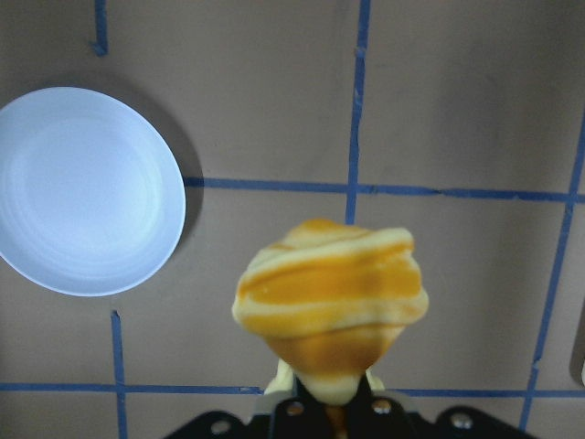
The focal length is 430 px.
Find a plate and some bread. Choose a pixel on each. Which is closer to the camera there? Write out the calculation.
Plate: pixel (87, 187), depth ≈ 42.6 cm
Bread: pixel (329, 296), depth ≈ 12.4 cm
Depths: 12.4 < 42.6
Answer: bread
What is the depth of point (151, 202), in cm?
43.3
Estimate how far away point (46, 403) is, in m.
0.49
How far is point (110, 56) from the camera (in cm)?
40.0
